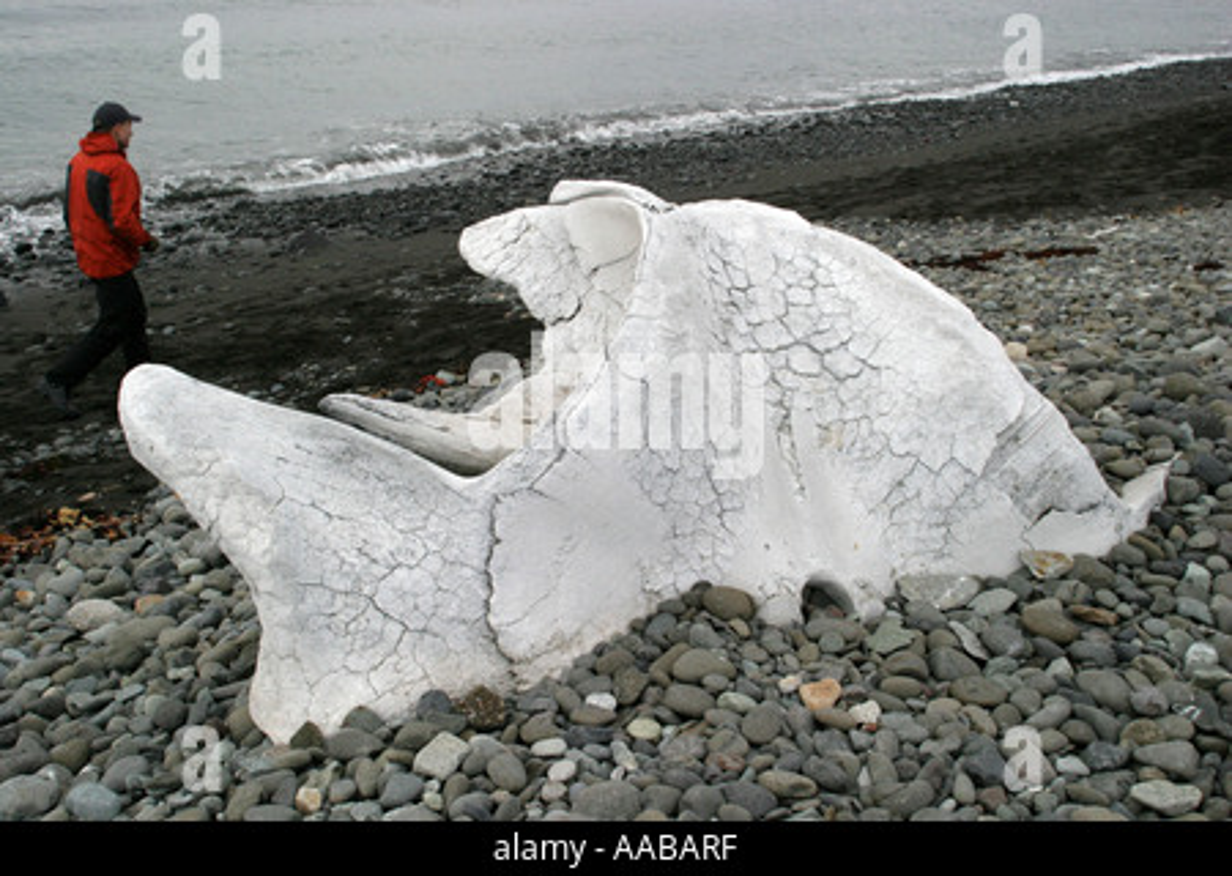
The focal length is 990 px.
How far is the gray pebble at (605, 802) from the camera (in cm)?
291.0
